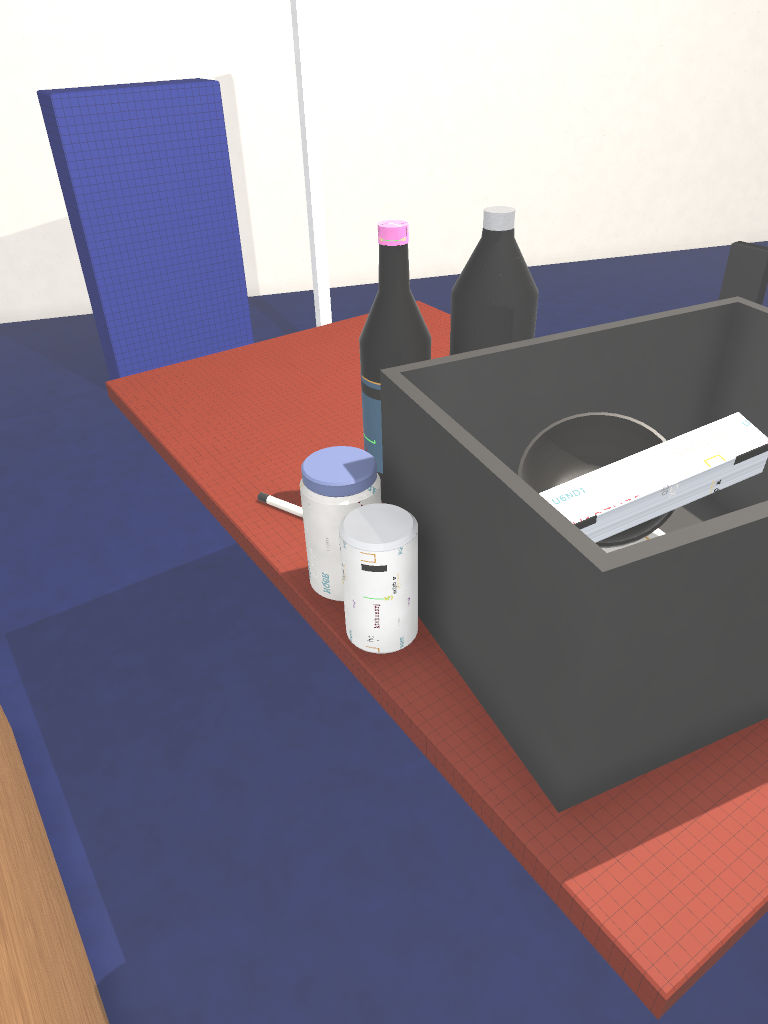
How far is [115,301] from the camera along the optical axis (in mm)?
2331

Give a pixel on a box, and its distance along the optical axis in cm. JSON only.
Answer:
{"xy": [661, 477], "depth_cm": 56.4}

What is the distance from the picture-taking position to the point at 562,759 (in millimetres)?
497

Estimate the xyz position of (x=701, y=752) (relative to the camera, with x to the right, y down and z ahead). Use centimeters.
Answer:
(24.2, 18.3, 56.2)

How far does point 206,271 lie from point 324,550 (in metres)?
2.037

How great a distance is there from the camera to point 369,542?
1.931 feet

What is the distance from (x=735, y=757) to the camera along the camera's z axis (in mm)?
557

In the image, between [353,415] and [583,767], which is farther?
[353,415]

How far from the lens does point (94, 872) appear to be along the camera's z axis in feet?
3.715

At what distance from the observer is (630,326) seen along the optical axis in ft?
2.292

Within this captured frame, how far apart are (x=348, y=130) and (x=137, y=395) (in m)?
2.456

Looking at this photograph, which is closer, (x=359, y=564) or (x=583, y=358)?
(x=359, y=564)

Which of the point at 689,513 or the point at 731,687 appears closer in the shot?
the point at 731,687

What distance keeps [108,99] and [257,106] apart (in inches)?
41.19

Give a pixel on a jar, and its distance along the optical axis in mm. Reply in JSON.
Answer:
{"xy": [328, 503], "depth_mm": 644}

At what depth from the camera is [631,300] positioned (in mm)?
3194

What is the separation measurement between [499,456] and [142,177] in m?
1.958

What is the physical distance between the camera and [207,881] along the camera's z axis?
1.116 meters

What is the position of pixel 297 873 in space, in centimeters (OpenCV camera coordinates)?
(-13.2, 55.1, 112.3)
